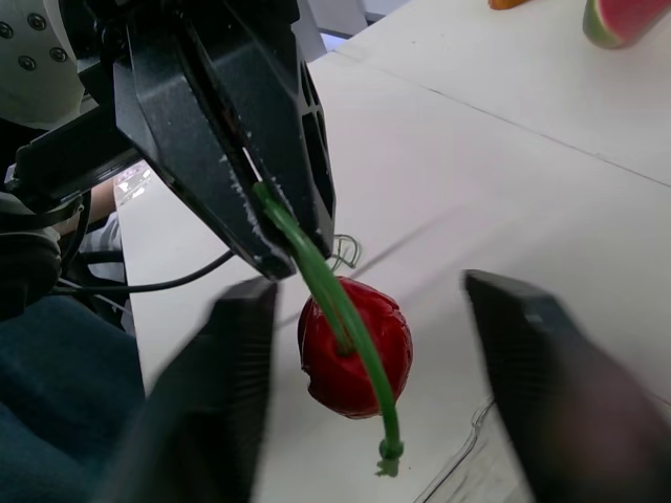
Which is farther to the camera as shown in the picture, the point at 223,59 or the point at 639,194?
the point at 639,194

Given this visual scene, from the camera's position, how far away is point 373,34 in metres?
0.616

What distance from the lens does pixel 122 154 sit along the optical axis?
0.109 metres

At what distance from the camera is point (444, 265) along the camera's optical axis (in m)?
0.292

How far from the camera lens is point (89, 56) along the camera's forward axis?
0.314 feet

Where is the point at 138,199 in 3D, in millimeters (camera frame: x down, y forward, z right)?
(-74, 553, -264)

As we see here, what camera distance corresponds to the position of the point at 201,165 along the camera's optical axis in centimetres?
6.9

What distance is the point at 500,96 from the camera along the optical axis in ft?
1.298

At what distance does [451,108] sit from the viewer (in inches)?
16.30

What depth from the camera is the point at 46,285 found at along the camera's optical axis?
24.9 cm

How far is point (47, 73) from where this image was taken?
153mm

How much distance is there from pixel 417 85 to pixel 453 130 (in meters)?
0.110

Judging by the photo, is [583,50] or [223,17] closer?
[223,17]

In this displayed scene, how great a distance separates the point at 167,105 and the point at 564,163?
318 mm

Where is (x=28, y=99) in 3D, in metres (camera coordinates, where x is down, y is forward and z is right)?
(-0.060, 0.158, -0.118)

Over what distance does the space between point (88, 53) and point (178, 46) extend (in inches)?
1.38

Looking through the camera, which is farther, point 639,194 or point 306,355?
point 639,194

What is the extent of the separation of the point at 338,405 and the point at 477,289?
1.66 inches

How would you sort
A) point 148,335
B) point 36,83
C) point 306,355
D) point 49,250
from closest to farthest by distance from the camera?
point 306,355 < point 36,83 < point 49,250 < point 148,335

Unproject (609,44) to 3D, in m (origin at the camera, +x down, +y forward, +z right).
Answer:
(-0.194, 0.376, 0.254)

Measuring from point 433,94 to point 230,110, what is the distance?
16.47 inches

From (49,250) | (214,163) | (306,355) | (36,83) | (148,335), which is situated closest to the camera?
(214,163)

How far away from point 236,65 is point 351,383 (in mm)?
65
